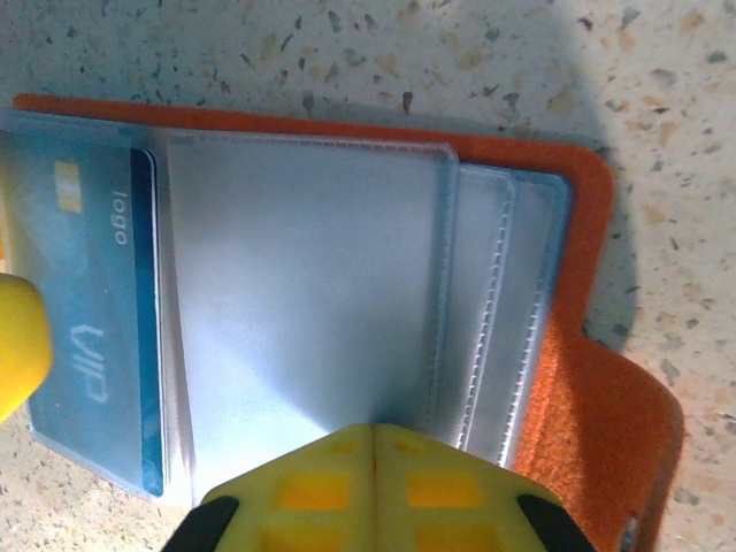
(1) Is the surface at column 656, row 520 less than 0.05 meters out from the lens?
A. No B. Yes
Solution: A
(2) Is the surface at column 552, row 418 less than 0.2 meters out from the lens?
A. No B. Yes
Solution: B
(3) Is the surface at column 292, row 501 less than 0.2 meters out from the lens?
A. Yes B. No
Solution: A
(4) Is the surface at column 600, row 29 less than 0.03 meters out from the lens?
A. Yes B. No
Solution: B
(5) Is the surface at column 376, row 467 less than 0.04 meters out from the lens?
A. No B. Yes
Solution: A
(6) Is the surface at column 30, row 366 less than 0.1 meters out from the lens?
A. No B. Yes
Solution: B
